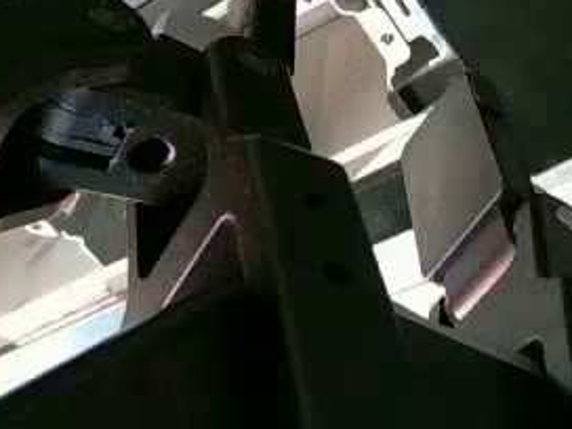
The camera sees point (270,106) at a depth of eleven centimetres.
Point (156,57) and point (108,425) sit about six centimetres from each other.
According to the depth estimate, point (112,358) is seven centimetres from the camera.
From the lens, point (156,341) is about seven centimetres away.
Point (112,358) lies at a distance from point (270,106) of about five centimetres.
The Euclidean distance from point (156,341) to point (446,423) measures three centimetres.
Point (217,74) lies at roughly eleven centimetres from the camera.
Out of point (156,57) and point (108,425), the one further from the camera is point (156,57).
